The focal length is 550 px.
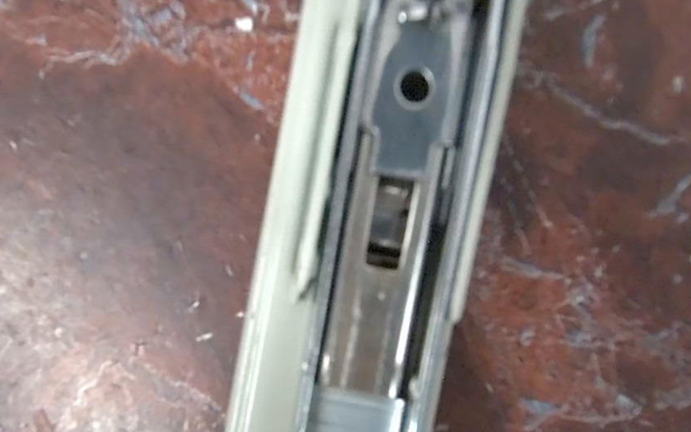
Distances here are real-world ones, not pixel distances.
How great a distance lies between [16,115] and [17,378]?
44 mm

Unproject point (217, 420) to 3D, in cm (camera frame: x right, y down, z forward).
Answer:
(-2.3, 3.5, 9.6)

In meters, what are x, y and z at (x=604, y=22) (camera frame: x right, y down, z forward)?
(0.041, -0.029, 0.101)

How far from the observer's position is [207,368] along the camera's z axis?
0.315 feet

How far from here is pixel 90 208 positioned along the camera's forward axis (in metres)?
0.095

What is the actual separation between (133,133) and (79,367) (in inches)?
1.59

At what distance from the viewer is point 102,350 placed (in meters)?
0.095

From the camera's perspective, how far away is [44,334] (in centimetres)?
9.4

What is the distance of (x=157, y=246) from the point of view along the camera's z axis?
0.314 feet

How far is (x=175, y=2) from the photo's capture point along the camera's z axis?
9.6 cm

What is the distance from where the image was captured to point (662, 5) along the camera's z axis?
0.102 meters

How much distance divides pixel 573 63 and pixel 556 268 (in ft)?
0.105

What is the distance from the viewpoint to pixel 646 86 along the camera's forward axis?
0.334ft

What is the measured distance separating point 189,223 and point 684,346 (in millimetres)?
89
